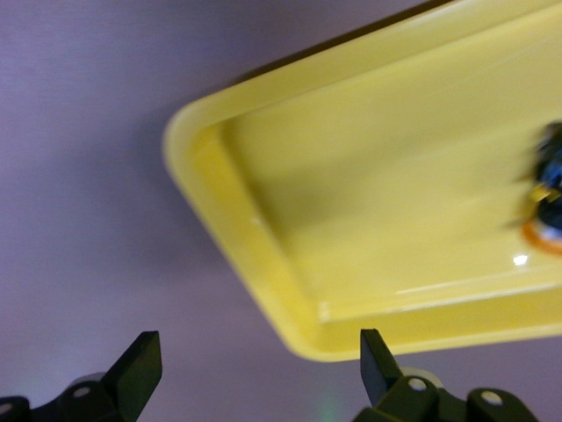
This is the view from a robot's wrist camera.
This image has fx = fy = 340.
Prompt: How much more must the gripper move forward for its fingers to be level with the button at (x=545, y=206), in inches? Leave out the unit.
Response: 1.9

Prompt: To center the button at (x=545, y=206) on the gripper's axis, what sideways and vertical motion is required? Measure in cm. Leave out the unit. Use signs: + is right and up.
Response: (+17.2, +5.8)

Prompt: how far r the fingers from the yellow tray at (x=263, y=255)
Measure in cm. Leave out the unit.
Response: 9.9

